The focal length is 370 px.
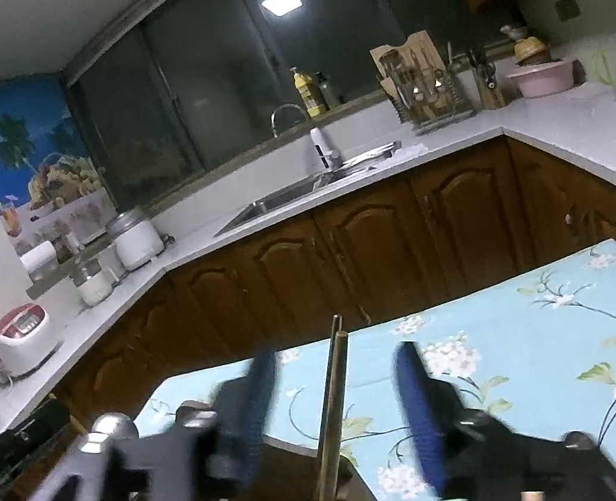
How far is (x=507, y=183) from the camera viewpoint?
1.119m

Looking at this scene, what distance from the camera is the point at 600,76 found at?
0.727 m

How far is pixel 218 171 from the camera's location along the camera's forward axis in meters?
1.956

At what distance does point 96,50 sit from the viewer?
1.907m

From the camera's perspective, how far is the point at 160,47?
189.7 centimetres

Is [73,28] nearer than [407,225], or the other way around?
[407,225]

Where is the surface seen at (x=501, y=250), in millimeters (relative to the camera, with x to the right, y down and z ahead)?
(715, 0, 1216)

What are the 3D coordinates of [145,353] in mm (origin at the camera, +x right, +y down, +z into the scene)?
(-655, 410, 1319)

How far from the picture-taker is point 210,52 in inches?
73.40

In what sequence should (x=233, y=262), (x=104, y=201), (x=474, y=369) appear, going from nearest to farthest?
(x=474, y=369) < (x=233, y=262) < (x=104, y=201)

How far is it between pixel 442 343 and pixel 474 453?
0.358 m

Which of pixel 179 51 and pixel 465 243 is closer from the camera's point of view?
pixel 465 243

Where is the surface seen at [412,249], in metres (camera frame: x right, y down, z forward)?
(0.377, -0.003, 1.286)

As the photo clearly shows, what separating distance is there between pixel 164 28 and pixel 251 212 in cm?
137.2

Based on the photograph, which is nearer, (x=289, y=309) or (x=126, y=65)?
(x=289, y=309)

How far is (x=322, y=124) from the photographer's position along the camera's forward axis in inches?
67.69

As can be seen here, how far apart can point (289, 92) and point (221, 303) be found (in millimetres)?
1167

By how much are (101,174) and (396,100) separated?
1979 mm

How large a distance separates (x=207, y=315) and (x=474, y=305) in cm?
138.2

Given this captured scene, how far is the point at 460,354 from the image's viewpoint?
0.368m

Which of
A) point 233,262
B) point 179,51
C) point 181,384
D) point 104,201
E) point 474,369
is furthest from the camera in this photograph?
point 104,201

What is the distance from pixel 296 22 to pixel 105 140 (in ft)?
4.933

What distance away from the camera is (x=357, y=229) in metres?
1.302
